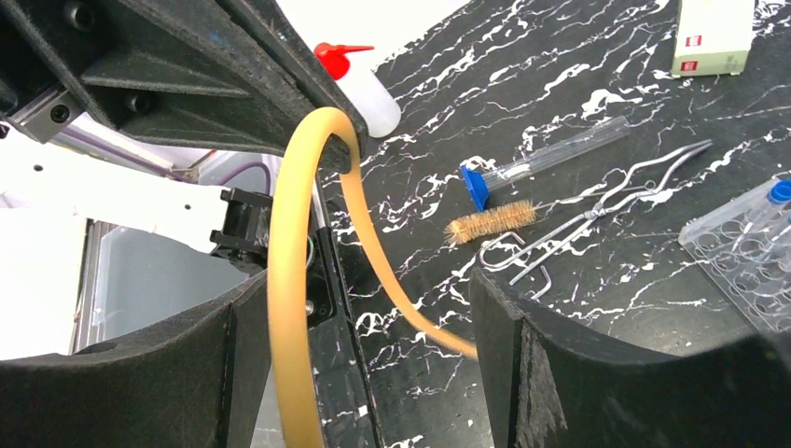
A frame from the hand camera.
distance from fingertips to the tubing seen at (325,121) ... 0.066 meters.
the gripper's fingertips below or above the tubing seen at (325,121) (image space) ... Below.
